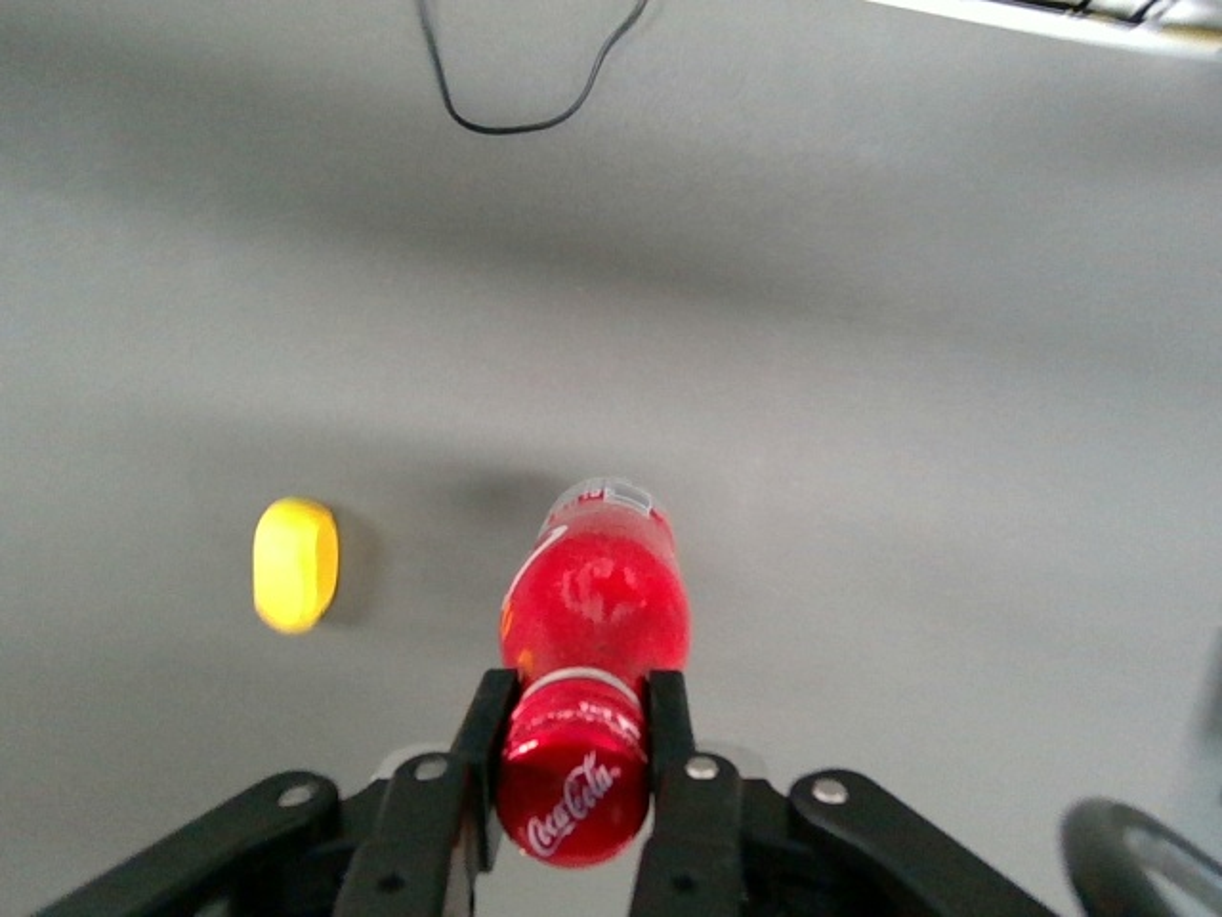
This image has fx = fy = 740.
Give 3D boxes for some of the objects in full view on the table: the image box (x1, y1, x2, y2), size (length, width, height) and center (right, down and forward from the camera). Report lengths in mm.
yellow plastic object: [252, 499, 340, 634], [81, 40, 45], [-194, 65, 462] mm

